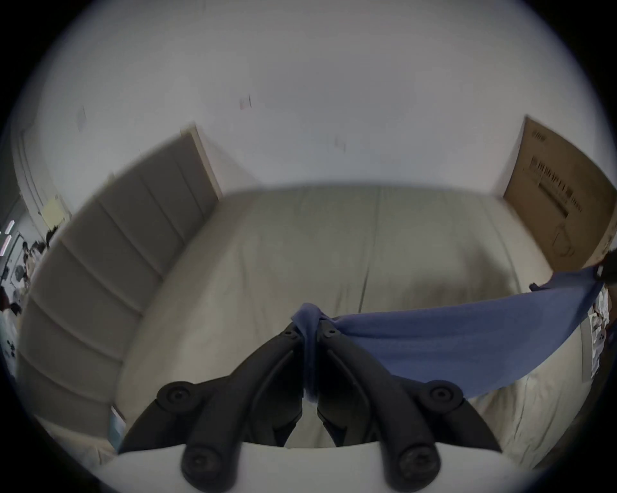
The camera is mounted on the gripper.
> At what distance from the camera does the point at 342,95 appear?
The depth is 47.5 cm.
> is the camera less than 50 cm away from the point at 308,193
nope
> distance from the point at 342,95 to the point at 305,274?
My estimate is 59.7 cm.
